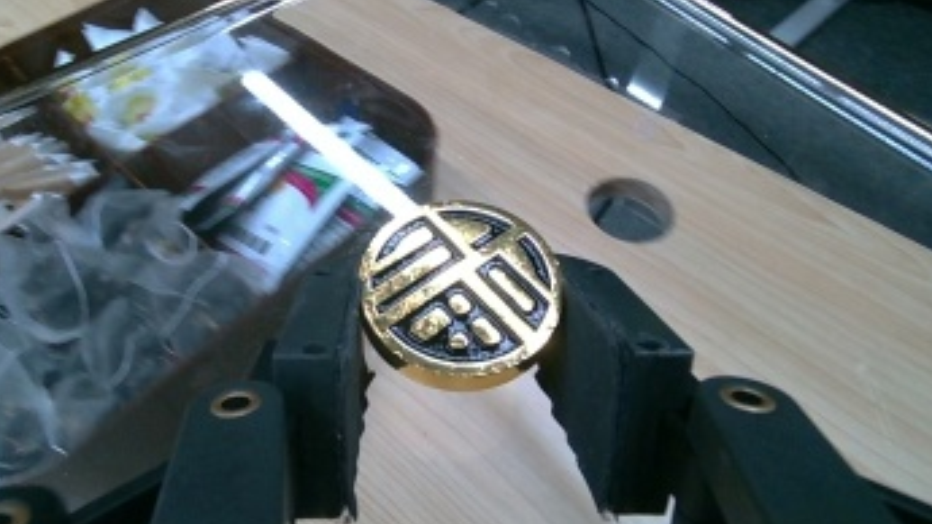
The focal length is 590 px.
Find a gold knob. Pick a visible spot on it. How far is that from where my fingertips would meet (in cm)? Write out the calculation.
Where the fingertips would meet: at (450, 293), depth ~ 11.2 cm
Gold knob: at (457, 271), depth ~ 8.8 cm
Ahead = object depth - fingertip depth = 8.8 - 11.2 = -2.4 cm
Right of the fingertips ~ -0.1 cm
Down from the fingertips ~ -0.5 cm
Straight-line distance = sqrt(ahead**2 + right**2 + down**2) = sqrt((-2.4)**2 + (-0.1)**2 + (-0.5)**2) = 2.5 cm
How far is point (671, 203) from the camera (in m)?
0.343
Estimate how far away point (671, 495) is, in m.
0.074
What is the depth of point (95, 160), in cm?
30.0
